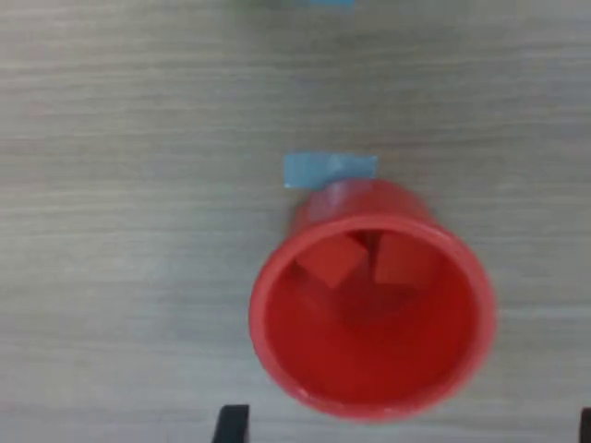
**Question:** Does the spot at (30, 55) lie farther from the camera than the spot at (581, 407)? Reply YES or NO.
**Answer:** NO

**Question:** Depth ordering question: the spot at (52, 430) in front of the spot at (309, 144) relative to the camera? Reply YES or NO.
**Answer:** NO

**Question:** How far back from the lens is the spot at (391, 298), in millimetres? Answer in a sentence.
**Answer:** It's roughly 292mm from the lens.

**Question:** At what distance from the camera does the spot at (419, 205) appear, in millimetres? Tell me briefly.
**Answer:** 250mm or so.

